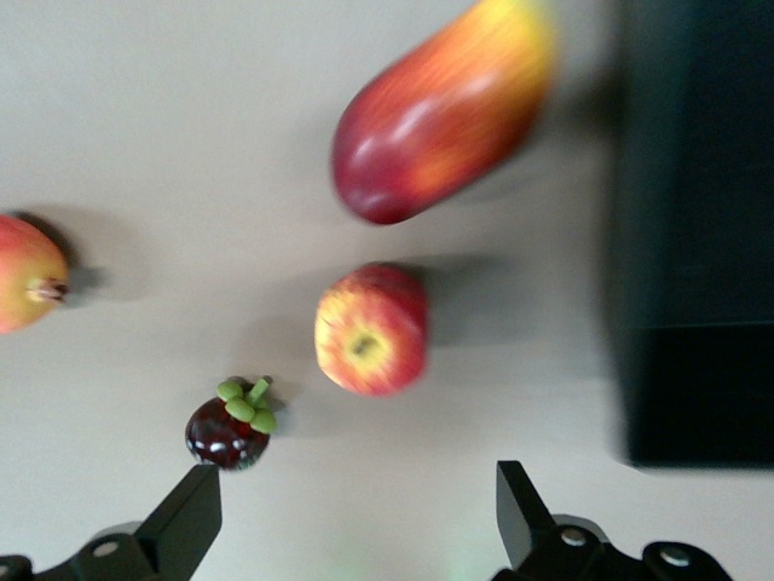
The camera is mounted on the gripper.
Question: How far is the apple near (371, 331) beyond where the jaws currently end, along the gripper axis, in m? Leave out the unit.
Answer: 0.092

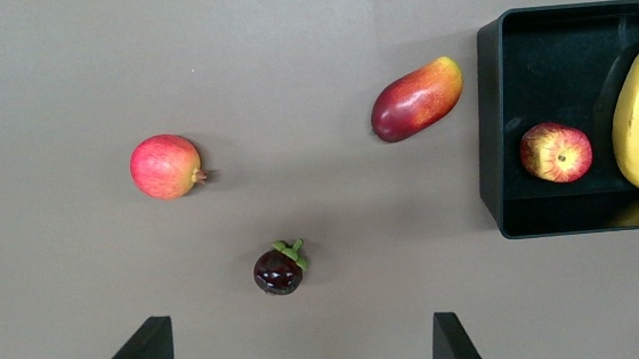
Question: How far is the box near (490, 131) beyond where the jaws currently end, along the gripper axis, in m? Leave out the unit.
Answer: 0.344

